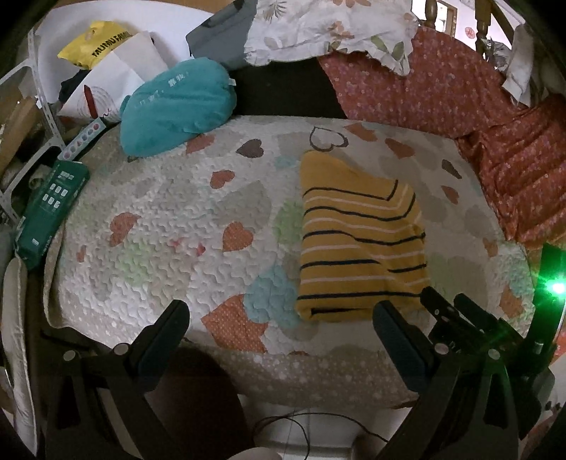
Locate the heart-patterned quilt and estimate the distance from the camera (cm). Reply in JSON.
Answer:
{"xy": [169, 219], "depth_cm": 39.6}

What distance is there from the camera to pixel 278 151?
0.498 m

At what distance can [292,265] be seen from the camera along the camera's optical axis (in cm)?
33.0

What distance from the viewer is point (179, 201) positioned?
0.425 metres

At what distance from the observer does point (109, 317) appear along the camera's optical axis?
0.282 meters

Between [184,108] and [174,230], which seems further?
[184,108]

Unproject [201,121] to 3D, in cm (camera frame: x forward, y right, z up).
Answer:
(51.1, -22.1, 32.1)

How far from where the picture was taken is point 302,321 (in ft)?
0.930

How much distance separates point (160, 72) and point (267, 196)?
0.657 m

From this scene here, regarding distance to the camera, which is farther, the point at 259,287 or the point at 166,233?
the point at 166,233

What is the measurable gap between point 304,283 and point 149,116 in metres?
0.577

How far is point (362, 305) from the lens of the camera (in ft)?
0.835

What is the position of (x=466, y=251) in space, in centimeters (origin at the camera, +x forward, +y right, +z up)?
(33.1, 38.7, -2.8)

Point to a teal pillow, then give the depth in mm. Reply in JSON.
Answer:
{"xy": [177, 104], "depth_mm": 458}

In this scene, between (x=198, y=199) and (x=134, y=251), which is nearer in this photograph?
(x=134, y=251)

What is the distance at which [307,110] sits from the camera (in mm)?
599

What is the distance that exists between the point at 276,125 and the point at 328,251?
45.5 centimetres

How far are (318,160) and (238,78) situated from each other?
17.23 inches

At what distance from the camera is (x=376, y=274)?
258 millimetres
